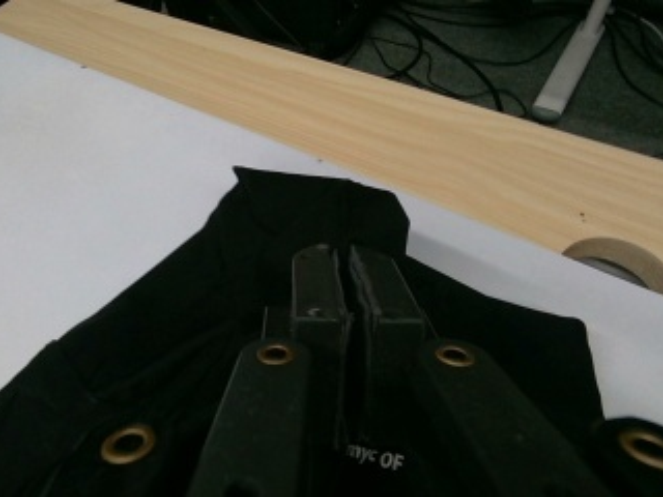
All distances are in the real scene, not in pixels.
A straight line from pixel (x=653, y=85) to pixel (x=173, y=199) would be 135.8 centimetres long.
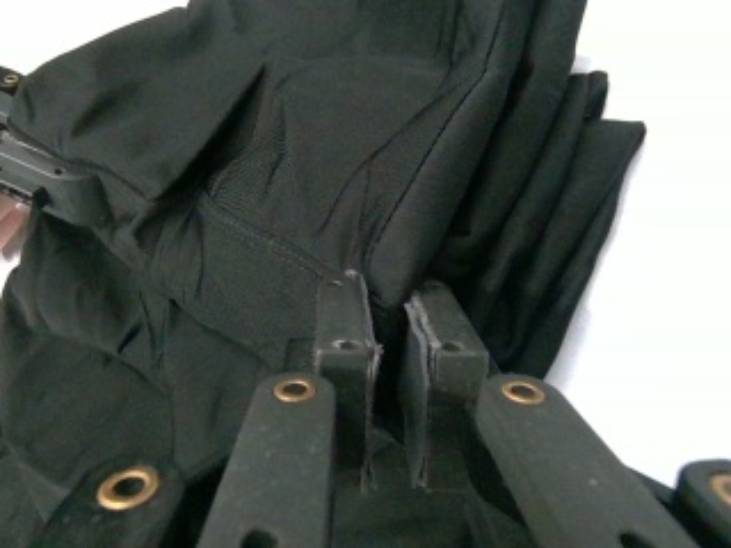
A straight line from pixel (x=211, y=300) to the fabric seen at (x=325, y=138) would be 5.7 centimetres long.
